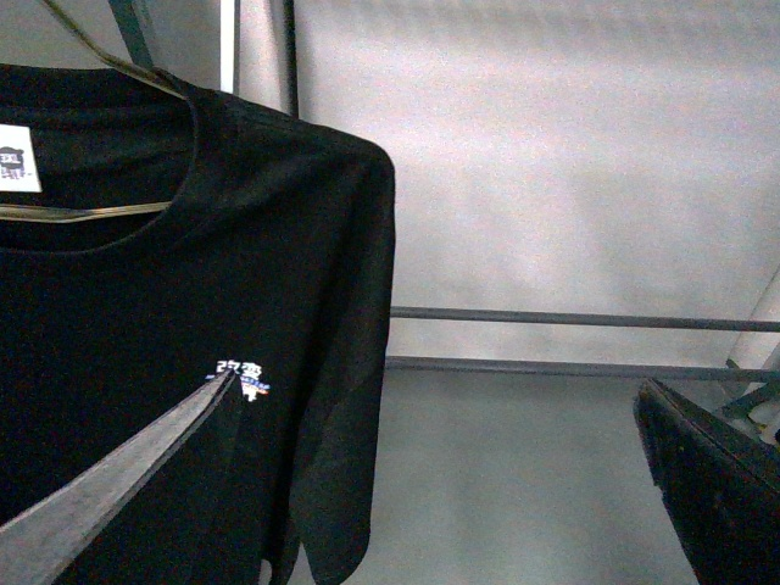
How far away is the black T-shirt at (x=261, y=277) from the hand's fingertips (inches)?
8.6 inches.

